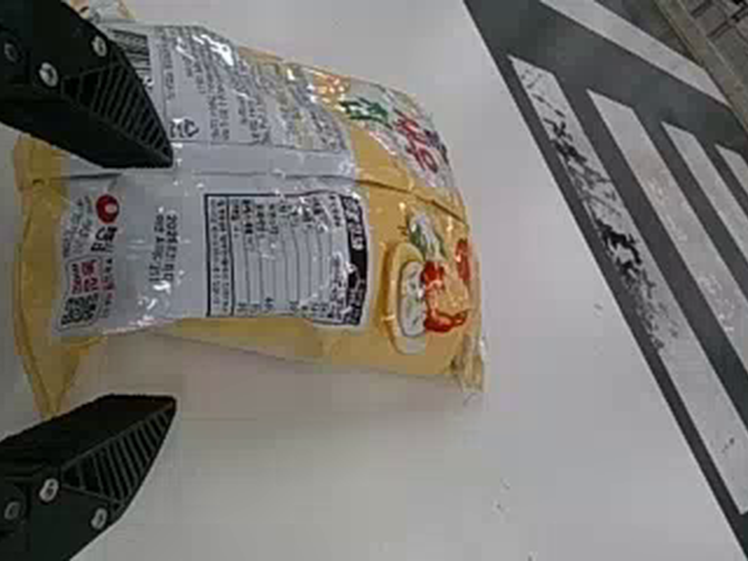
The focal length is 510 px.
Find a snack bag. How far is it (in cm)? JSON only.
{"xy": [284, 251], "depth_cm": 18.5}
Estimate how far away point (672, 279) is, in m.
2.397
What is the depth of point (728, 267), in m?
2.864
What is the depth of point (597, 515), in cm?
30.4
